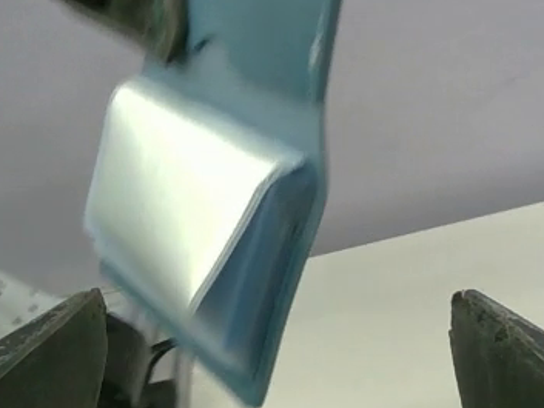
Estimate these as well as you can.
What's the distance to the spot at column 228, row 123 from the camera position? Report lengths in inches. 8.0 inches.
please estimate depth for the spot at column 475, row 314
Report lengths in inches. 5.0 inches.
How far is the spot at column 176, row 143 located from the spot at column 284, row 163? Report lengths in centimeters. 4.3 centimeters.
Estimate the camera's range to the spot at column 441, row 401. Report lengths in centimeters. 55.4 centimeters.
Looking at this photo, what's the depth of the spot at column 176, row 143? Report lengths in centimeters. 20.8 centimeters.
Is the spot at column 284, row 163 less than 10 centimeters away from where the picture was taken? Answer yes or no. No.
